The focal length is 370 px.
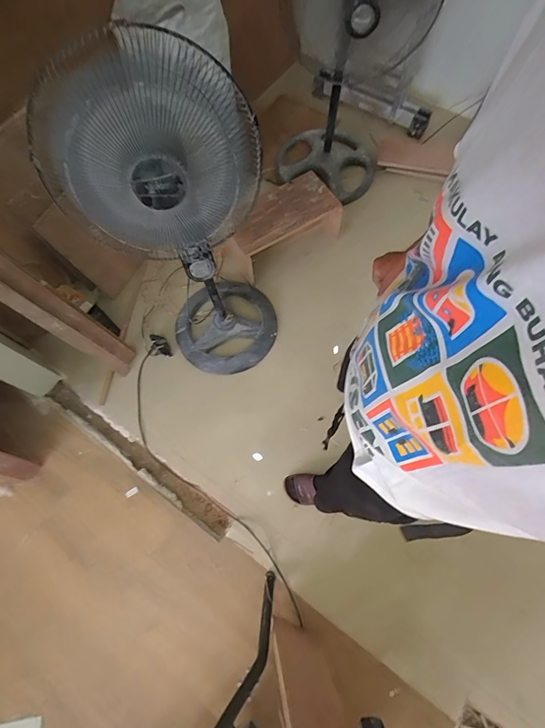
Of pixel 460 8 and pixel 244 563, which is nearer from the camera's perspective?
pixel 244 563

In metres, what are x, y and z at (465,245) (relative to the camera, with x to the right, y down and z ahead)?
(0.135, -0.083, 0.257)

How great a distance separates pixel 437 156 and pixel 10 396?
84.53 inches

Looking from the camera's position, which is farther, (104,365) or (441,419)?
(104,365)

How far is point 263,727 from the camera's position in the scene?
1031mm

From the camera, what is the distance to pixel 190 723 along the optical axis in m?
1.05

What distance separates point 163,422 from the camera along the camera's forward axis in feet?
4.77

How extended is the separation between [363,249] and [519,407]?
1559mm

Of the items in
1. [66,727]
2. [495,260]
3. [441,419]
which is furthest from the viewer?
[66,727]

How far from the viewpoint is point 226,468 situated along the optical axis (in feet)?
4.54

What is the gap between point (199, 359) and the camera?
144.4 cm

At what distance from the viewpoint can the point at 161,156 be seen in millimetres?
643

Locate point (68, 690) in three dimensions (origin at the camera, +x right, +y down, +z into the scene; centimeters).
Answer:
(-61.7, 98.5, 111.1)

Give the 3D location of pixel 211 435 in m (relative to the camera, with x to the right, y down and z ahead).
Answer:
(-0.239, 0.281, 1.443)

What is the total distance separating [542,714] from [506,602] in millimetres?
263

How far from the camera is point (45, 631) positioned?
1.17 meters

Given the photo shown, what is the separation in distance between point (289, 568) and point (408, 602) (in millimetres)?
397

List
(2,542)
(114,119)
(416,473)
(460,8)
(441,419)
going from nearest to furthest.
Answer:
(441,419), (416,473), (114,119), (2,542), (460,8)

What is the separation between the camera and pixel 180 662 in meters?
1.13

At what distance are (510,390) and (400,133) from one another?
6.385 ft

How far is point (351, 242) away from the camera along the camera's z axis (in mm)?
1645

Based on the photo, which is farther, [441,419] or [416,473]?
[416,473]

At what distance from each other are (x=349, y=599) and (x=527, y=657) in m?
0.53
